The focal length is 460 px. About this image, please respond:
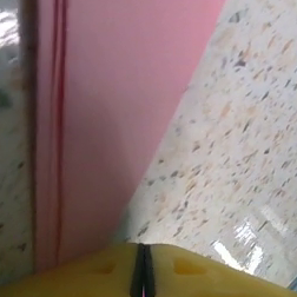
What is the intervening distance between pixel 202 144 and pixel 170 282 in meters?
0.032

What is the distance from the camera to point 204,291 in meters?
0.072

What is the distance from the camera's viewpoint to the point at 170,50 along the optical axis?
7.0cm

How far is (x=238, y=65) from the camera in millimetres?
90

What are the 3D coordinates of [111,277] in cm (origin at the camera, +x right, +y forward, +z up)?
(-0.6, 7.6, -2.0)

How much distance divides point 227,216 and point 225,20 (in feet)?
0.223

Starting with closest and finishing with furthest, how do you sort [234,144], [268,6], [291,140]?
1. [268,6]
2. [234,144]
3. [291,140]

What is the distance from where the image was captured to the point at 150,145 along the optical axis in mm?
81

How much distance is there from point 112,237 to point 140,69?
0.037 m

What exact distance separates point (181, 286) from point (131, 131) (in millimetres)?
25

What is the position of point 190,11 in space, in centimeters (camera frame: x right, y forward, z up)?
(0.6, 6.9, 2.1)

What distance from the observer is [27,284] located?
0.073 metres

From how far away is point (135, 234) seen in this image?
3.82 inches

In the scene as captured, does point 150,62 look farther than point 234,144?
No

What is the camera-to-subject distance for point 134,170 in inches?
3.22

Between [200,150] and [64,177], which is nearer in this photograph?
[64,177]

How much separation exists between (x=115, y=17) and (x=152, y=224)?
0.053 meters

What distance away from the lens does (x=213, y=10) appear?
0.073m

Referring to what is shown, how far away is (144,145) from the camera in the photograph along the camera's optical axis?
0.080 m

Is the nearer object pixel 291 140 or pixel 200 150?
pixel 200 150

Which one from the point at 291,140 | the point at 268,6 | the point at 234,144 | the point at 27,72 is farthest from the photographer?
the point at 291,140

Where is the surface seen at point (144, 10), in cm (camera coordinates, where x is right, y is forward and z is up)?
(-0.1, 6.2, 1.9)
